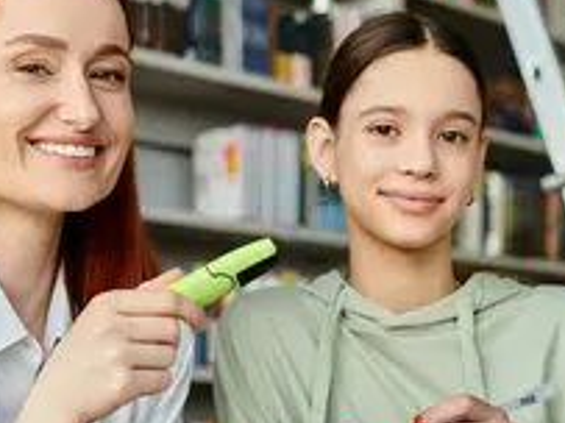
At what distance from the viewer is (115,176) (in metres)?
1.13

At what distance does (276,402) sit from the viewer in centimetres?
136

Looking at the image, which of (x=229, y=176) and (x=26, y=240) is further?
(x=229, y=176)

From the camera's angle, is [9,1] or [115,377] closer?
[115,377]

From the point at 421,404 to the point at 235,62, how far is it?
5.31 ft

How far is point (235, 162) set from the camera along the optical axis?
285 centimetres

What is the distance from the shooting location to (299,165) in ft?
9.65

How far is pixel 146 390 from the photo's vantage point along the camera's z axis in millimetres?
924

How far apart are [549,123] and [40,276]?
4.86 ft

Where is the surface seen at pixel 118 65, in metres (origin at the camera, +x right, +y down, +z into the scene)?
(-0.13, -0.11, 1.13)

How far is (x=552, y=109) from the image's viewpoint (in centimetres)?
248

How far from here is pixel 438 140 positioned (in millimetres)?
1452

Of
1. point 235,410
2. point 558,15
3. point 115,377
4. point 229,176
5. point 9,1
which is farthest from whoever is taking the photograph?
point 558,15

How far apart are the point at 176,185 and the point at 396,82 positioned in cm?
176

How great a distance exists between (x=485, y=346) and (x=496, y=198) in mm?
1926

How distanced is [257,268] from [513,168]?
114 inches

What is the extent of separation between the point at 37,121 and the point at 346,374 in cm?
47

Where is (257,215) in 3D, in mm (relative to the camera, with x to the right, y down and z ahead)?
(-49, 8, 2856)

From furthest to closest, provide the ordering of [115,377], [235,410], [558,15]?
[558,15] > [235,410] > [115,377]

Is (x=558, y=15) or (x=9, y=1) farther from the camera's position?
(x=558, y=15)

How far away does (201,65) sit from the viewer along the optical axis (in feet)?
9.14

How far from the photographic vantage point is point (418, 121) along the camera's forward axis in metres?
1.45

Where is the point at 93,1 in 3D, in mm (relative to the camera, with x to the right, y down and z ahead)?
(-142, -158, 1102)
